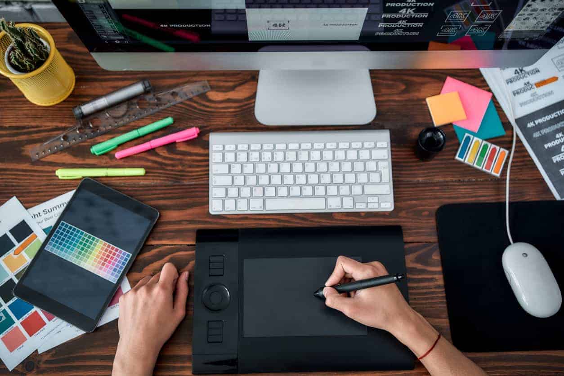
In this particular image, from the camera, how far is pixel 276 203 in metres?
0.78

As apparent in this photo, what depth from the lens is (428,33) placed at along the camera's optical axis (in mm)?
694

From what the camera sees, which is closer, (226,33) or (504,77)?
(226,33)

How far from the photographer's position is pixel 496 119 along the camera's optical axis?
0.86 metres

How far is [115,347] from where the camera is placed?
739mm

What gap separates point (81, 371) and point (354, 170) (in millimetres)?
624

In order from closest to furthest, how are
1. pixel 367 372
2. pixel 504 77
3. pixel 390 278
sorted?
1. pixel 390 278
2. pixel 367 372
3. pixel 504 77

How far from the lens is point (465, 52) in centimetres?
74

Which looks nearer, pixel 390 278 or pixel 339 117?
pixel 390 278

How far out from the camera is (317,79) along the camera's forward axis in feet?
2.74

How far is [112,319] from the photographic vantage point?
2.46ft

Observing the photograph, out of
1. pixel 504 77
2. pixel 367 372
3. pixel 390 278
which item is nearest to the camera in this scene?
pixel 390 278

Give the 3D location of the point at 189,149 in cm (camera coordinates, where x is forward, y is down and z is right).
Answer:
(84, -8, -19)

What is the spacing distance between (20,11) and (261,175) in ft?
2.40

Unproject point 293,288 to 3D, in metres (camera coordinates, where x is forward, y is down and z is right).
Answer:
(0.75, 0.18, 0.02)

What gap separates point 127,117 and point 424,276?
0.68m

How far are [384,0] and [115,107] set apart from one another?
0.57 meters

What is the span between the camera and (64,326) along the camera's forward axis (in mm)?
748

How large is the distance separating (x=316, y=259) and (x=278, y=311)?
117 mm

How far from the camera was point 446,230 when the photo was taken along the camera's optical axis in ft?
2.64

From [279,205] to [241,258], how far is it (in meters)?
0.12

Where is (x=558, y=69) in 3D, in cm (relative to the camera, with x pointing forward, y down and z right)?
(87, -25, 59)
